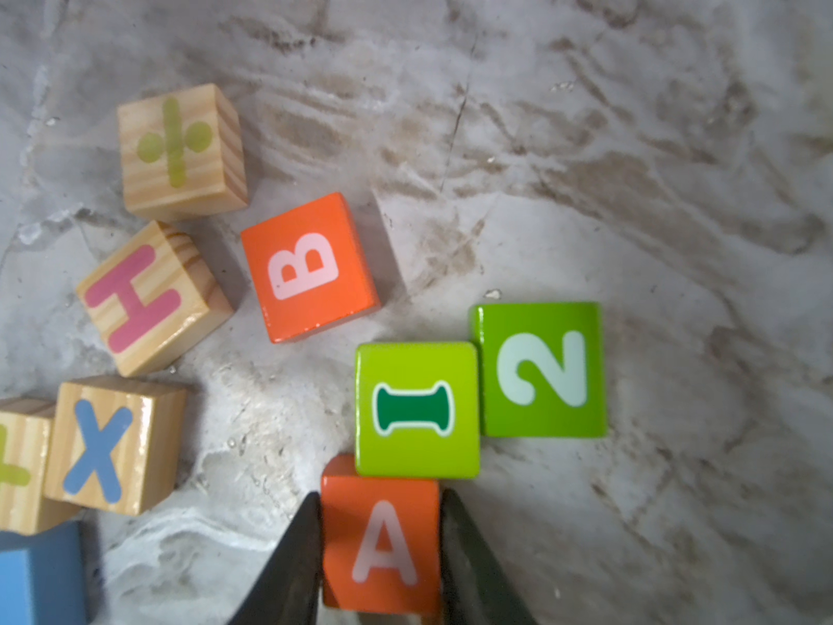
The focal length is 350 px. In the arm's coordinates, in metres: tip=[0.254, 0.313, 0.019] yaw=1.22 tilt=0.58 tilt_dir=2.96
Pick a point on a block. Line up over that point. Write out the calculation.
Block: at (380, 545)
Going straight down, the gripper lands at: (384, 509)
Gap right in the picture ≈ 0.000 m
Gap up in the picture ≈ -0.003 m
Picture right, in the arm's axes = (cos(yaw), sin(yaw)) = (cos(1.22), sin(1.22)) = (0.344, 0.939)
Picture up, in the arm's axes = (-sin(yaw), cos(yaw)) = (-0.939, 0.344)
Move = gap right * picture right + gap up * picture up = 0.000 * (0.344, 0.939) + (-0.003) * (-0.939, 0.344) = (0.003, -0.001) m
Goal = tip + move = (0.254, 0.313) + (0.003, -0.001) = (0.257, 0.312) m
Length of the move = sqrt(0.003^2 + (-0.001)^2) = 0.003 m
Already lined up (within 0.02 m)? 0.003 < 0.02, so yes
